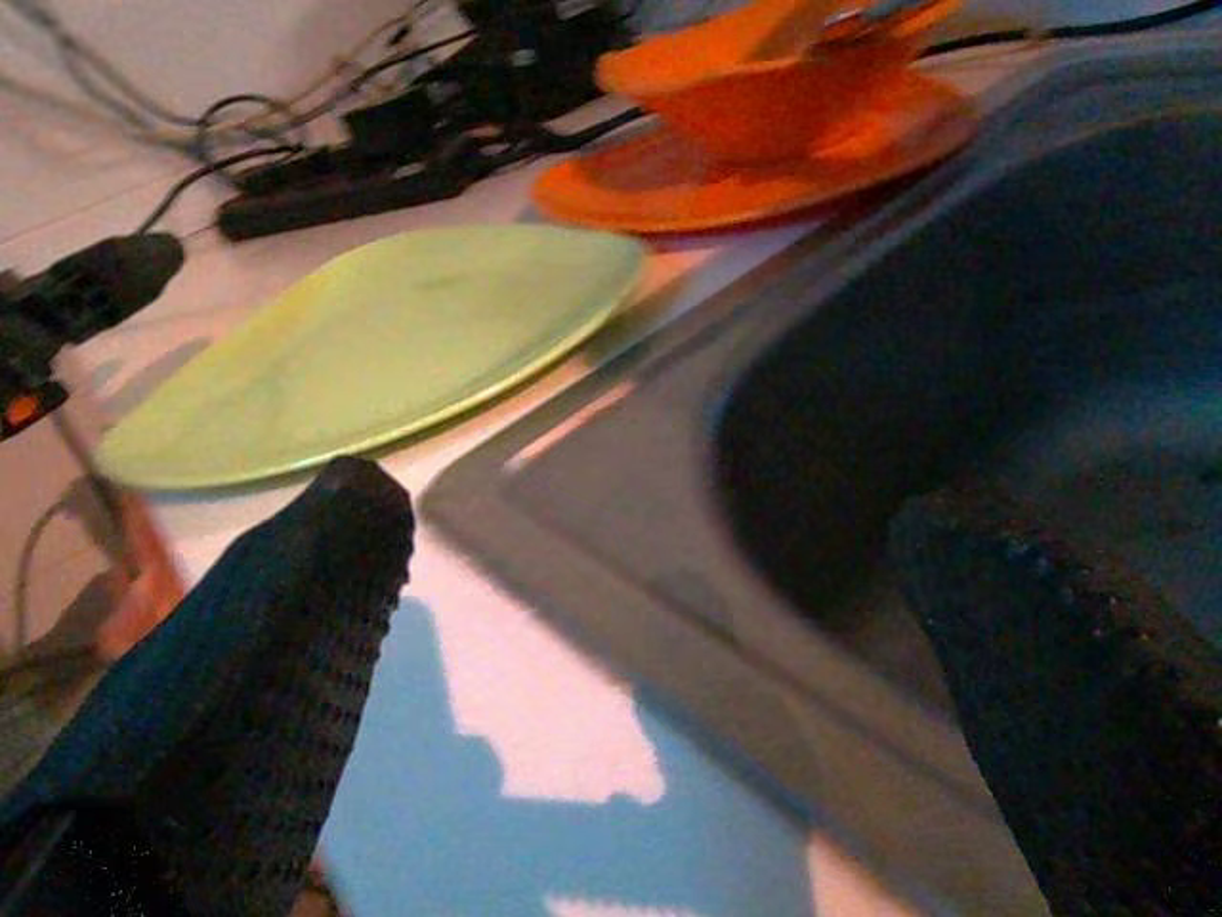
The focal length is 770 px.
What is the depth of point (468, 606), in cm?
19.7
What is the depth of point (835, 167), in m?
0.358
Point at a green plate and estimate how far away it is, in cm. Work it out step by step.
Location: (382, 342)
Endpoints: (102, 467), (624, 237)
Size in pixels = √((624 − 102)² + (467 − 237)²) = 570 px
True size ≈ 23.2 cm
Distance = focal length × true size ÷ size in pixels = 770 × 23.2 ÷ 570 = 31.3 cm
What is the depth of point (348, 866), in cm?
15.2
